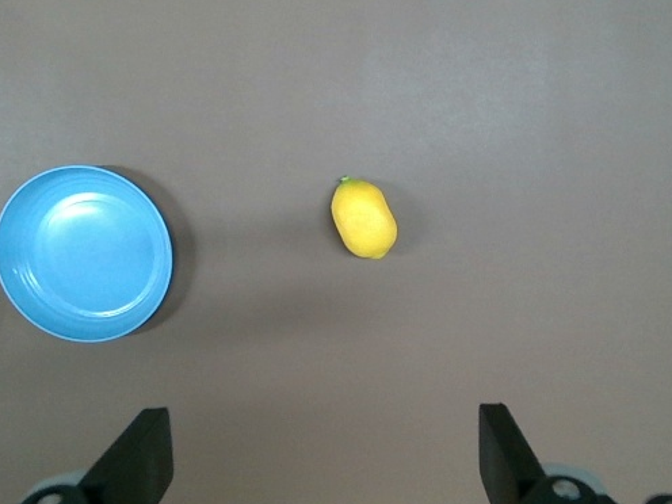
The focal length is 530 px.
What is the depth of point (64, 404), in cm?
62.5
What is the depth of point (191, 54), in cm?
57.2
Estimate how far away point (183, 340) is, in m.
0.611
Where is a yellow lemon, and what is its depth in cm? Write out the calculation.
Pixel: (363, 217)
Endpoints: (343, 178), (383, 258)
Size in the image = √((383 − 343)² + (258 − 178)²) = 89 px
Physical size ≈ 9.4 cm
Distance from the camera = focal length × physical size / size in the image = 530 × 9.4 / 89 = 56.0 cm
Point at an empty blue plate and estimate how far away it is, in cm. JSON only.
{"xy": [84, 252], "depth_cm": 59.1}
